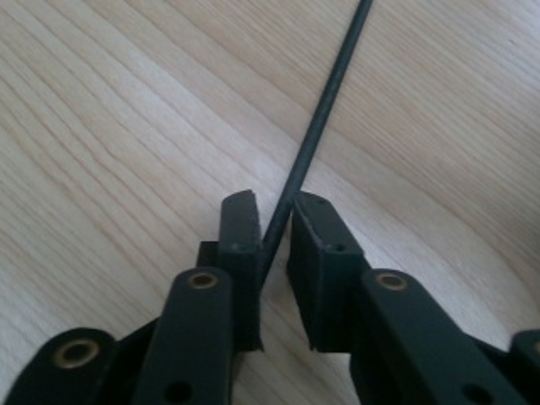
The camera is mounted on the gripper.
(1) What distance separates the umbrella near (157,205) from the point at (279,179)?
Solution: Not in view.
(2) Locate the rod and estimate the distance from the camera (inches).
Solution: (331,93), 5.1 inches
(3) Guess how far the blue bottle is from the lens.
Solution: Blue bottle not visible.
